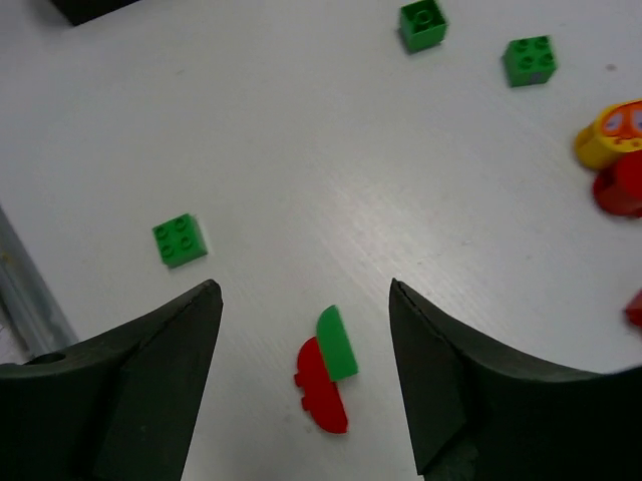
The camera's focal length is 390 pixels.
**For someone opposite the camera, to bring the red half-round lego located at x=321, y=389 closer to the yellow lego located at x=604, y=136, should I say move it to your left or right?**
Left

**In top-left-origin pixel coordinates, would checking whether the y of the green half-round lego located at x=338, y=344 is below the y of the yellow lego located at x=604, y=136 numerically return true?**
No

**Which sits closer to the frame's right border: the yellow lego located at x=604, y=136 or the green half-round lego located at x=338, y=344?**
The yellow lego

